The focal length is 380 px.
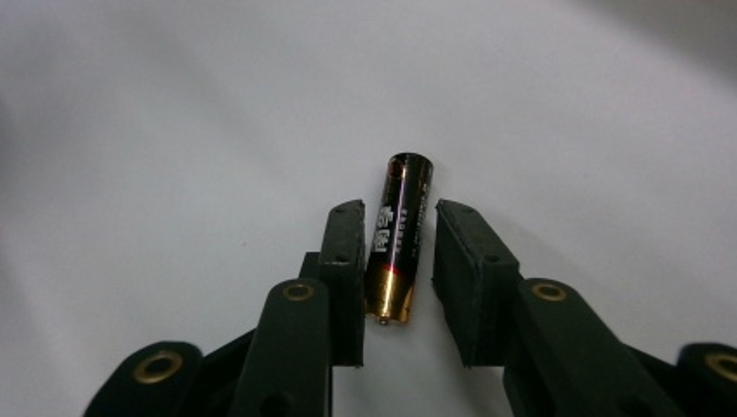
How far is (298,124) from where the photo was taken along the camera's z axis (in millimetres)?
138

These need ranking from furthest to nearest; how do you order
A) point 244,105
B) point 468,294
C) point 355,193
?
point 244,105, point 355,193, point 468,294

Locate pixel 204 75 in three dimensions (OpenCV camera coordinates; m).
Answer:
(-0.066, -0.054, 0.153)

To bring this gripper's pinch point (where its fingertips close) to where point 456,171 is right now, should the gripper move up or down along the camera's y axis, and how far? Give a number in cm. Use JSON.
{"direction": "up", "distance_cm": 1.9}

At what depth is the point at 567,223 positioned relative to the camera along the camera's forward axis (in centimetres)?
11.3

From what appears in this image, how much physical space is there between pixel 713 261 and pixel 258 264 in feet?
0.43

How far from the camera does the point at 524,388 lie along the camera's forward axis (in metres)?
0.06

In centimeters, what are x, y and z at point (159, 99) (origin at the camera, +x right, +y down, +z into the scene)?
(-8.4, -4.3, 15.1)

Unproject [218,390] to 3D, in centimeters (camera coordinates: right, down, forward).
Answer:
(-2.3, 2.8, 5.8)

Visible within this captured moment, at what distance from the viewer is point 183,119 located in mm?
145

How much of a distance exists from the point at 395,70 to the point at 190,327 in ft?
0.37

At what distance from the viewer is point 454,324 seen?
8.2 centimetres

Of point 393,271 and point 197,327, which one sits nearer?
point 393,271

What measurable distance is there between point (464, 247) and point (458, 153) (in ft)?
0.19

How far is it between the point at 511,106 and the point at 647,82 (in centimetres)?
4.7

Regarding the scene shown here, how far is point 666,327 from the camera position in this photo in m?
0.10

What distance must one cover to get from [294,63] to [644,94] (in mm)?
126

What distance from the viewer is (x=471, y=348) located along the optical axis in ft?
0.24

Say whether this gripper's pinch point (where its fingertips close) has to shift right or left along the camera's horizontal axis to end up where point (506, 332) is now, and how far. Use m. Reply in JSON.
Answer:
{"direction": "right", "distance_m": 0.017}

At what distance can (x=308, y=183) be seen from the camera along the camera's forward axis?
12.8cm

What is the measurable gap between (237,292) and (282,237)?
0.02 m

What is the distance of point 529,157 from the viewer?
122 mm

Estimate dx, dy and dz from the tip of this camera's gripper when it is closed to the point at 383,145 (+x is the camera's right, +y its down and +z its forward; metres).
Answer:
(-0.004, -0.028, 0.018)

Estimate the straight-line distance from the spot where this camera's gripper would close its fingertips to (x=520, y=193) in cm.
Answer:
4.1

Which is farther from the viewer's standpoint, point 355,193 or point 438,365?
point 355,193

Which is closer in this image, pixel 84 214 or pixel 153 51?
pixel 84 214

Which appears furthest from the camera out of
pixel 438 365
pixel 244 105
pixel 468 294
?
pixel 244 105
